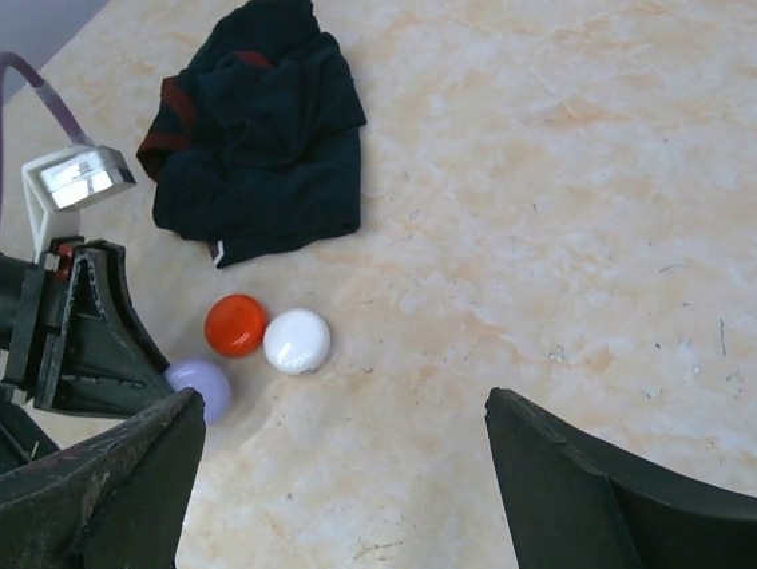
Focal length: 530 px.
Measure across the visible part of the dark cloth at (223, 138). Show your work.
Physical size: about 21.0 cm
Endpoints: (139, 161), (359, 101)
Apparent size = sqrt((359 - 139)^2 + (161 - 101)^2) = 228 px
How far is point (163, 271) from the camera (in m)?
0.450
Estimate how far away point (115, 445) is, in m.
0.097
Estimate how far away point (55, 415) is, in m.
0.419
